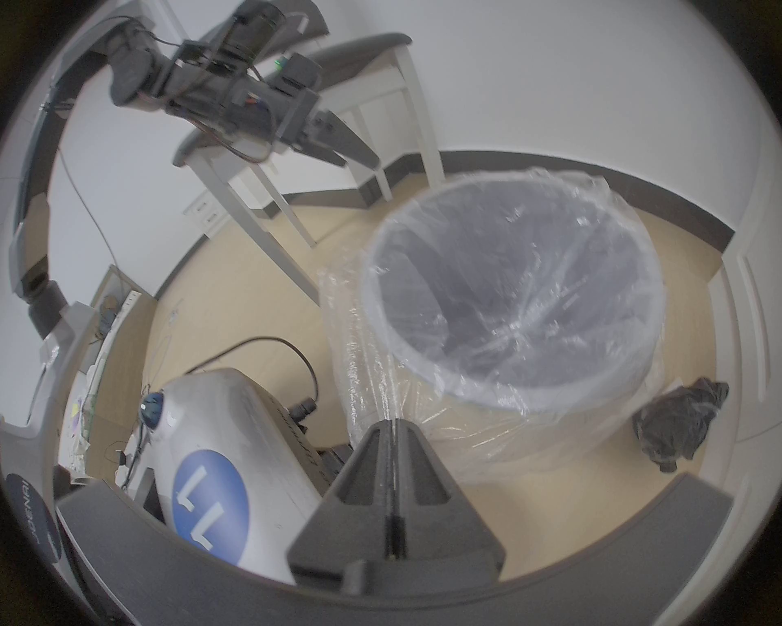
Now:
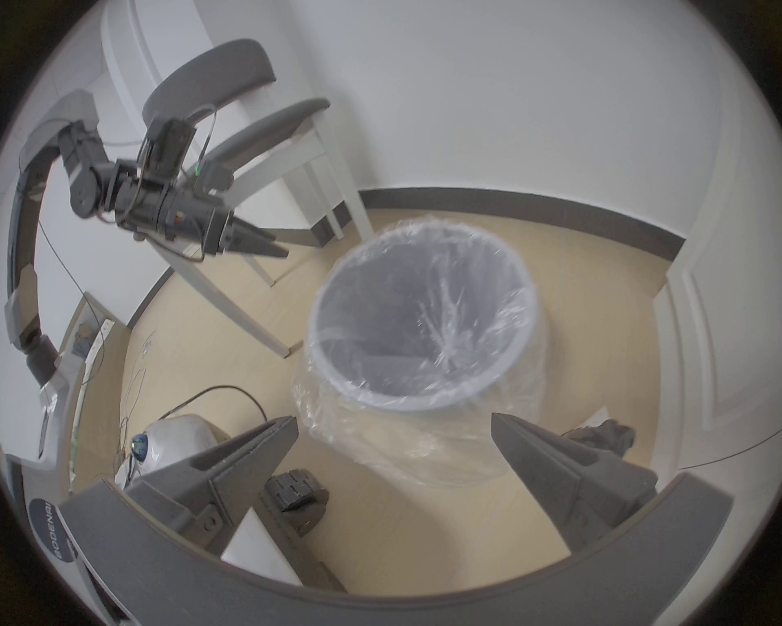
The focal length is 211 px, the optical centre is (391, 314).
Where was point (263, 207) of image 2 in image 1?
[302, 169]
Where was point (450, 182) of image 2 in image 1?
[510, 147]
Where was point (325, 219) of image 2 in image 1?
[374, 179]
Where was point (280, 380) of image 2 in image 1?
[326, 340]
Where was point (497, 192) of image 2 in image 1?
[560, 160]
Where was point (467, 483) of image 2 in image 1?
[548, 458]
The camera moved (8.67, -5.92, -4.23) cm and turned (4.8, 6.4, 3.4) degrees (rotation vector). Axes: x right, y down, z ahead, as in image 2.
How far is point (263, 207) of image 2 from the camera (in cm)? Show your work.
In image 1: (302, 169)
Lens distortion: too large to triangulate
Depth ≈ 79.1 cm
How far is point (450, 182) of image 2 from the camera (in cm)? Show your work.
In image 1: (510, 147)
Lens distortion: too large to triangulate
Depth ≈ 61.3 cm
